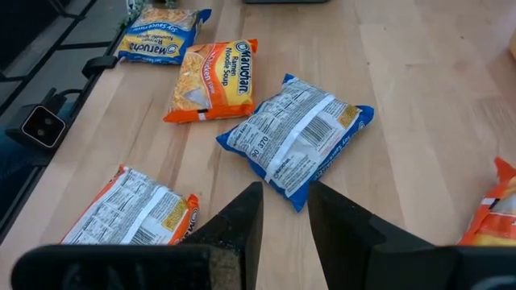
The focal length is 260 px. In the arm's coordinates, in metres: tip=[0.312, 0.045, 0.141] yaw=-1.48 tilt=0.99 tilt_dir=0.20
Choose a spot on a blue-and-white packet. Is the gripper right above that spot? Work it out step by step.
Blue-and-white packet: at (297, 138)
Where the gripper would land: (298, 264)
Gap right in the picture ≈ 0.010 m
Gap up in the picture ≈ 0.103 m
Picture right, in the arm's axes = (cos(yaw), sin(yaw)) = (cos(-1.48), sin(-1.48)) = (0.091, -0.996)
Picture up, in the arm's axes = (-sin(yaw), cos(yaw)) = (0.996, 0.091)
Move = gap right × picture right + gap up × picture up = 0.010 × (0.091, -0.996) + 0.103 × (0.996, 0.091) = (0.103, -0.001) m
Target = tip + move = (0.312, 0.045) + (0.103, -0.001) = (0.415, 0.044) m
Length of the move = √(0.103² + (-0.001)²) = 0.103 m
Lined up (within 0.02 m)? 0.103 ≥ 0.02, so no
